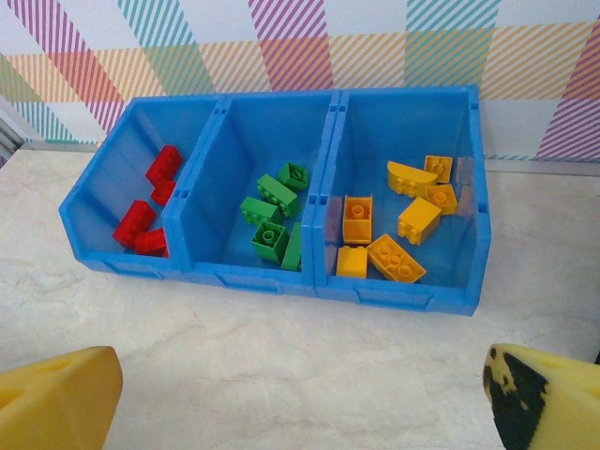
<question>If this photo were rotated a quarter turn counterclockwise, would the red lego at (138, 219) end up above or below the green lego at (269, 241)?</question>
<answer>below</answer>
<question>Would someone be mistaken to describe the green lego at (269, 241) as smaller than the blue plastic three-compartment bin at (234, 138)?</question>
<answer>no</answer>
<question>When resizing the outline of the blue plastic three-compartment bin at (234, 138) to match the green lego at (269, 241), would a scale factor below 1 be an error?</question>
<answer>no</answer>
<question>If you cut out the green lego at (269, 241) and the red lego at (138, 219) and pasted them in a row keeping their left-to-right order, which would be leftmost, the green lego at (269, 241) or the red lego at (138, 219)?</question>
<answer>the red lego</answer>
